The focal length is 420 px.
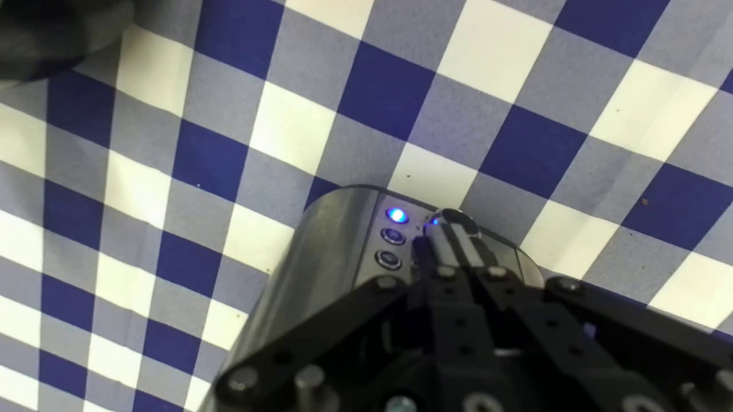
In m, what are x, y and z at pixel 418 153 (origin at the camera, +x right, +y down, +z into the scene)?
(0.029, -0.030, 0.236)

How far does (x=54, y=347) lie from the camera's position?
34.7 cm

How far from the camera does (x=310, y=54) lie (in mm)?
225

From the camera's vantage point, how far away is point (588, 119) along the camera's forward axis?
21.6cm

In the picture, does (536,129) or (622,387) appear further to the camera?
(536,129)

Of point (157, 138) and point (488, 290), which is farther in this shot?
point (157, 138)

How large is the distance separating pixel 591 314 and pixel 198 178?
0.23m

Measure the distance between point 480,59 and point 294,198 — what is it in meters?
0.13

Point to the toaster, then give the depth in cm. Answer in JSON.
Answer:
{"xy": [320, 252], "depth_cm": 17.8}

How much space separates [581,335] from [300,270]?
4.21 inches

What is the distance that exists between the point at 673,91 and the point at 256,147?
0.22 meters

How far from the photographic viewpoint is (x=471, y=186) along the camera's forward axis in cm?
23.9

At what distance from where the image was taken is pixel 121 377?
349mm

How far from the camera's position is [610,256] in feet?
0.80

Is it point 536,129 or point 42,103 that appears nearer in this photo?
point 536,129

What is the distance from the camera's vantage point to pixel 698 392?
0.10 metres

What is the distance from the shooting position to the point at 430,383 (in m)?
0.09

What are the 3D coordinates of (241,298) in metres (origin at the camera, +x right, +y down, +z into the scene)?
(-0.088, 0.065, 0.297)
